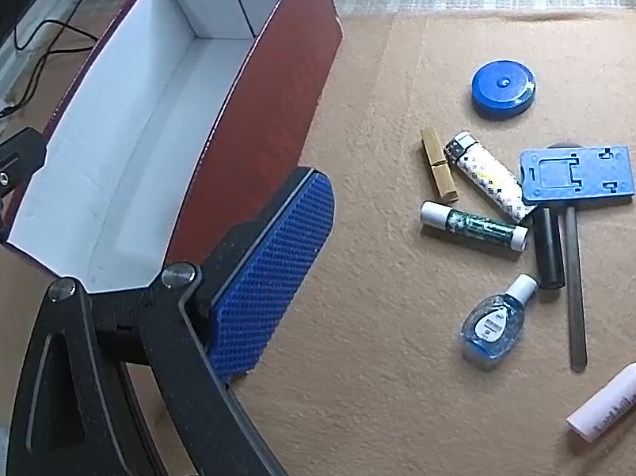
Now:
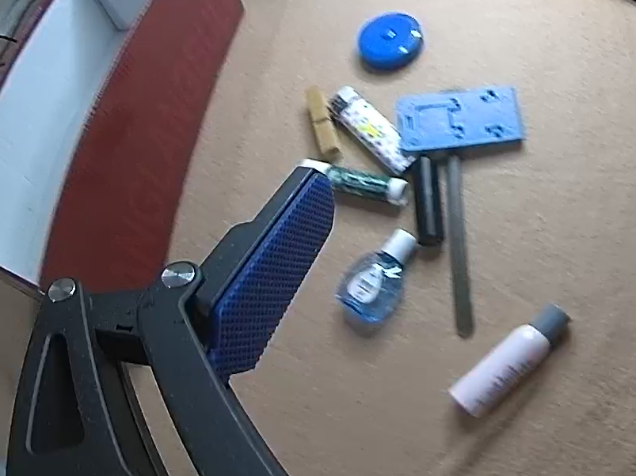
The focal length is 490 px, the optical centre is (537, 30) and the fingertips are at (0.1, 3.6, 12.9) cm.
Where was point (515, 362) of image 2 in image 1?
[629, 393]
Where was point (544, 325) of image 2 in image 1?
out of view
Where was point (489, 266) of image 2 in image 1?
[602, 309]
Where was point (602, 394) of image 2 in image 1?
out of view
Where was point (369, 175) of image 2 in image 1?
[491, 221]
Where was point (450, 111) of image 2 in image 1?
[570, 165]
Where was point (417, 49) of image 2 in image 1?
[529, 99]
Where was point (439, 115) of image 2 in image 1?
[560, 169]
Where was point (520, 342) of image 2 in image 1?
[633, 377]
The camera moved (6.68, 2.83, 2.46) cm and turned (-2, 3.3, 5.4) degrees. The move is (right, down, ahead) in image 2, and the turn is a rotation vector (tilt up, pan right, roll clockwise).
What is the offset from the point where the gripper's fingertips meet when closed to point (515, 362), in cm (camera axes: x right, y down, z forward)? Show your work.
Same point in image 1: (629, 393)
Lens distortion: too large to triangulate
Depth: about 19.5 cm
Right of the camera: about -1.0 cm
Down from the camera: about 15.9 cm
Offset = (right, down, depth) - fingertips = (-1.0, 15.9, 19.5) - (0.1, 3.6, 12.9) = (-1.1, 12.3, 6.6) cm
Between the fingers? no
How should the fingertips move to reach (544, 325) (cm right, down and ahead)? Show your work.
Same point in image 1: out of view, so can't triangulate
Depth: about 21.1 cm
Right of the camera: about 0.4 cm
Down from the camera: about 14.6 cm
Offset = (right, down, depth) - fingertips = (0.4, 14.6, 21.1) - (0.1, 3.6, 12.9) = (0.3, 11.0, 8.2) cm
Between the fingers? no
